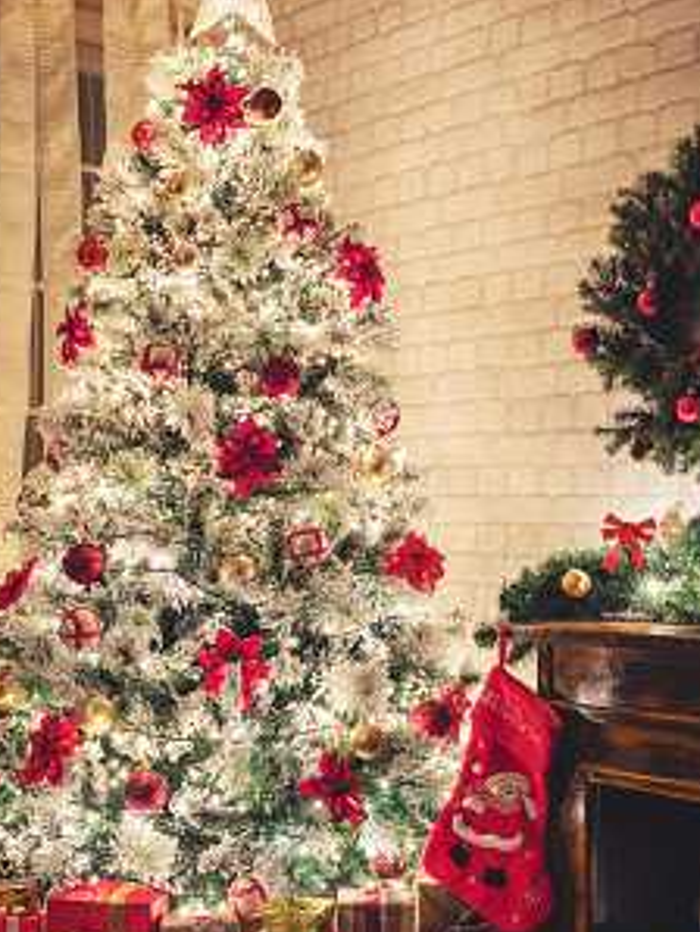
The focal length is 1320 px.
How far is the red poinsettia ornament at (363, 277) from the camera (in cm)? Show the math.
Opposite edges: (356, 242), (356, 307)
Actual size ≈ 16.2 cm
Size in pixels = 307 - 242 = 65 px
Distance from the camera = focal length * actual size / size in pixels = 1320 * 16.2 / 65 = 329.0 cm
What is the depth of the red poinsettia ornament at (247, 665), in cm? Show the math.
Opposite edges: (200, 648), (267, 679)
Actual size ≈ 16.7 cm
Size in pixels = sqrt((267 - 200)^2 + (679 - 648)^2) = 74 px
Distance from the camera = focal length * actual size / size in pixels = 1320 * 16.7 / 74 = 297.9 cm
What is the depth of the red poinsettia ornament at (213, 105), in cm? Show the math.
Opposite edges: (215, 65), (215, 143)
Actual size ≈ 18.8 cm
Size in pixels = 143 - 65 = 78 px
Distance from the camera = focal length * actual size / size in pixels = 1320 * 18.8 / 78 = 318.2 cm
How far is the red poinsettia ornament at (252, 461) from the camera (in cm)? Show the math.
Opposite edges: (247, 415), (247, 497)
Actual size ≈ 18.5 cm
Size in pixels = 497 - 415 = 82 px
Distance from the camera = focal length * actual size / size in pixels = 1320 * 18.5 / 82 = 297.8 cm
